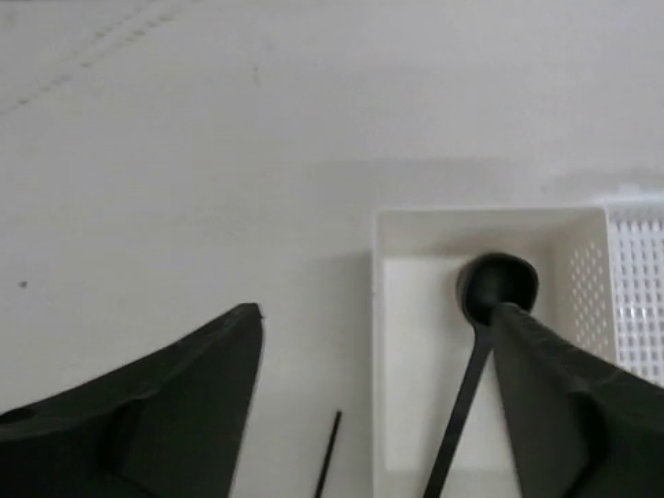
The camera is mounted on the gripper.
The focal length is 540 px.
(1) Which image half, left or right, should the arm drop a lid in so it shares a side with the part of the perforated basket at (646, 276)?
Solution: right
(2) Turned upside down, would this picture show the black spoon at (494, 279) on the gripper's left?
Solution: yes
